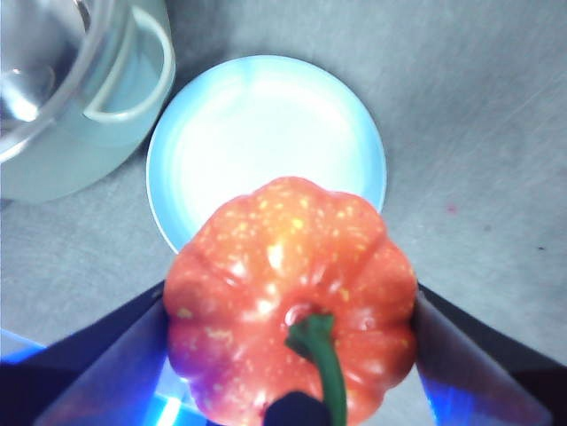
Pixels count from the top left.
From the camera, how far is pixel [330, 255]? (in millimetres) 102 millimeters.
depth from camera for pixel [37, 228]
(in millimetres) 354 millimeters.
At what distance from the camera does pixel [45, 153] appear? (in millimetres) 240 millimeters.
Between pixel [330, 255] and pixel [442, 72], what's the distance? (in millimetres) 325 millimeters.
